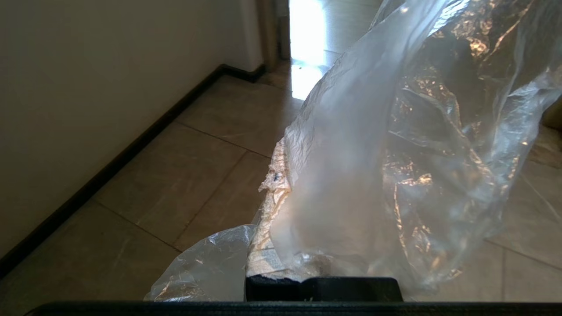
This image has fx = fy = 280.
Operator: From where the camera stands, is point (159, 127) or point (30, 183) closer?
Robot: Out of point (159, 127) and point (30, 183), closest to the camera is point (30, 183).
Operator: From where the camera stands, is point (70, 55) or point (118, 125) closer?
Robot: Out of point (70, 55) and point (118, 125), closest to the camera is point (70, 55).
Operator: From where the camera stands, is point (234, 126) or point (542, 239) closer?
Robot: Out of point (234, 126) and point (542, 239), closest to the camera is point (542, 239).
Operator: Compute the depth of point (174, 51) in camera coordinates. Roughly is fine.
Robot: The range from the camera to point (174, 51) is 105cm.
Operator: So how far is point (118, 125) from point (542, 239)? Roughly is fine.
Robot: The vector from point (118, 125) to point (542, 239) has a length of 131cm.
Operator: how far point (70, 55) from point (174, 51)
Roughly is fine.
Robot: Point (174, 51) lies at a distance from point (70, 55) of about 37cm.
